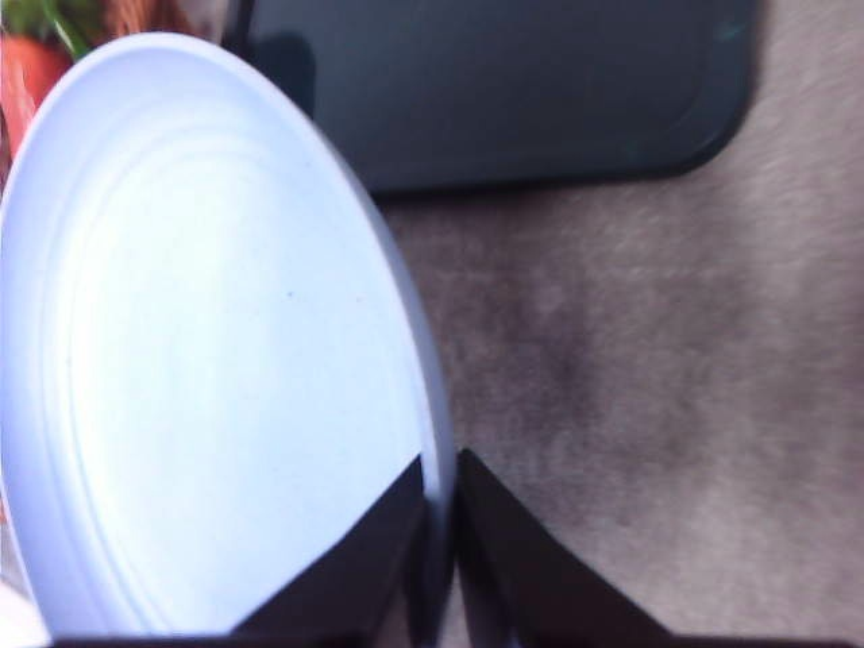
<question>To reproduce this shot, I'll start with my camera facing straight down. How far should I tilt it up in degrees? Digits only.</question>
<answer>37</answer>
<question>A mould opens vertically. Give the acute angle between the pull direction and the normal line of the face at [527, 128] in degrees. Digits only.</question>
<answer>1</answer>
